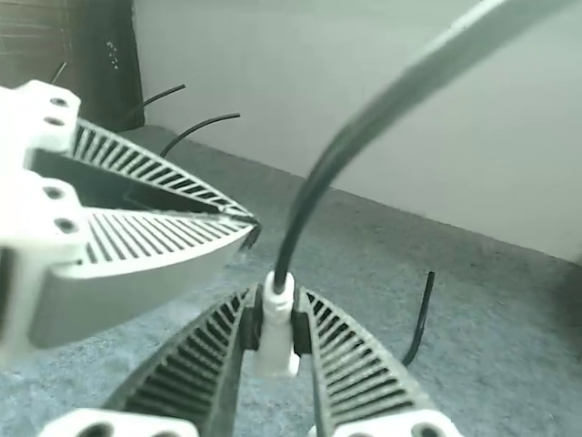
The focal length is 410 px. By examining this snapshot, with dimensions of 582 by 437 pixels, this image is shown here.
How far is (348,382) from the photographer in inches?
3.36

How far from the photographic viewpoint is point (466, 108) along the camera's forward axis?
0.422 m

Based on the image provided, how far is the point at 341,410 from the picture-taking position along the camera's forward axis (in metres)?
0.079

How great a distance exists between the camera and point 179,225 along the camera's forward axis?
4.50 inches

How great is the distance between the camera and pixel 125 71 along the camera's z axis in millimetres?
689

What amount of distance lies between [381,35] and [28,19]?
474 millimetres

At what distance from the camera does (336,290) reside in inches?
14.24

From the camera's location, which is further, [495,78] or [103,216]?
[495,78]

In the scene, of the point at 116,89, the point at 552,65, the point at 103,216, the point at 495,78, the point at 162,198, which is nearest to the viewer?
the point at 103,216

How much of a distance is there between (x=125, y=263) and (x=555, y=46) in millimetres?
408

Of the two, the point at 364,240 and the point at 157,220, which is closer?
the point at 157,220

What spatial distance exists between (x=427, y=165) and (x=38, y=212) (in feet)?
1.445

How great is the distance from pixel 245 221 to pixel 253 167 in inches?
18.86

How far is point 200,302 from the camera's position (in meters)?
0.337

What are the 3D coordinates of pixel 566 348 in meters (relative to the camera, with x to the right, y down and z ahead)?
(0.203, 0.099, 0.315)

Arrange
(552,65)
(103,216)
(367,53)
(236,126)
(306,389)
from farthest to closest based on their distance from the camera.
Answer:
1. (236,126)
2. (367,53)
3. (552,65)
4. (306,389)
5. (103,216)

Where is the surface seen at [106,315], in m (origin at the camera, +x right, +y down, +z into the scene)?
(-0.044, 0.022, 0.092)

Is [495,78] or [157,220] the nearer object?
[157,220]

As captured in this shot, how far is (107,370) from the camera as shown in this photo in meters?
0.273

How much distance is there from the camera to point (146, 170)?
0.125 meters

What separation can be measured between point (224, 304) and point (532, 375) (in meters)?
0.272

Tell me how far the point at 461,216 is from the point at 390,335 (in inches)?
8.32

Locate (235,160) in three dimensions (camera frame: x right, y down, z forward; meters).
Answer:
(-0.100, -0.089, 0.625)
